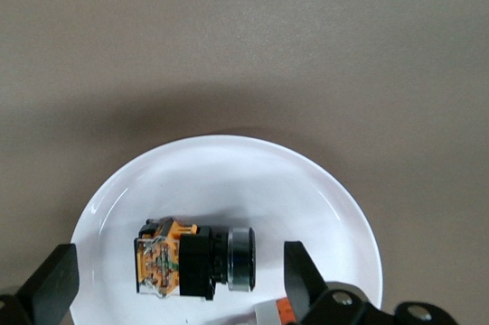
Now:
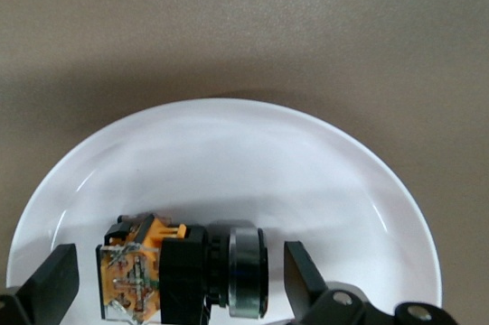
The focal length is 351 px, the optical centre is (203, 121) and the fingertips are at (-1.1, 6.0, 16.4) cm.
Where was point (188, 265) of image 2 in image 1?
[199, 252]
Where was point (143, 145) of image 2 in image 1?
[165, 168]
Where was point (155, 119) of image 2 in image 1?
[174, 149]
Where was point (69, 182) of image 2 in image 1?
[112, 194]
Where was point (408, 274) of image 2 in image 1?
[359, 261]
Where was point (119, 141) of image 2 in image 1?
[148, 164]
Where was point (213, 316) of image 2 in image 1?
[217, 291]
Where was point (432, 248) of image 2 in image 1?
[375, 246]
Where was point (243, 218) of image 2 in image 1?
[239, 220]
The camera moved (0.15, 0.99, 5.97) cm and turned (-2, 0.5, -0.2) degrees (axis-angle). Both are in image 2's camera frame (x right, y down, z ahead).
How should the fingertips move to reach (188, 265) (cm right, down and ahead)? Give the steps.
In image 1: (199, 252)
Lens distortion: small
With the camera's turn undone = (199, 252) rotated by (2, -0.5, 0.2) degrees = (196, 238)
Parallax in y = 238 - 265 = -27 px
Pixels from centre = 238 - 121 = 117 px
Depth = (focal length * move down - pixels from centre * move ahead) / parallax = (351 * 0.99 - 117 * 5.97) / (-27) = (347.49 - 698.49) / (-27) = -351 / (-27) = 13.0 cm
Right of the camera = (x - centre x) * depth / focal length = (188 - 203) * 13.0 / 351 = -0.6 cm
Down from the camera = (y - centre y) * depth / focal length = (265 - 121) * 13.0 / 351 = 5.3 cm
From the fingertips = (right, down, depth) - fingertips = (-0.6, 5.3, 13.0) - (-1.1, 6.0, 16.4) = (0.5, -0.7, -3.4) cm
Would the fingertips close on that exact spot? maybe
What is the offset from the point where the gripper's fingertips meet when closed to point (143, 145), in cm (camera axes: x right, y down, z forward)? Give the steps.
In image 1: (165, 168)
Lens distortion: small
With the camera's turn undone = (165, 168) rotated by (2, -0.5, 0.2) degrees = (162, 155)
Parallax in x = 162 - 143 = 19 px
Pixels from centre = 162 - 203 = -41 px
Depth = (focal length * move right - pixels from centre * move ahead) / parallax = (351 * 0.15 - (-41) * 5.97) / 19 = (52.65 - (-244.77)) / 19 = 297.42 / 19 = 15.7 cm
Right of the camera = (x - centre x) * depth / focal length = (143 - 203) * 15.7 / 351 = -2.7 cm
Down from the camera = (y - centre y) * depth / focal length = (145 - 121) * 15.7 / 351 = 1.1 cm
From the fingertips = (right, down, depth) - fingertips = (-2.7, 1.1, 15.7) - (-1.1, 6.0, 16.4) = (-1.6, -4.9, -0.7) cm
Would the fingertips close on that exact spot? no
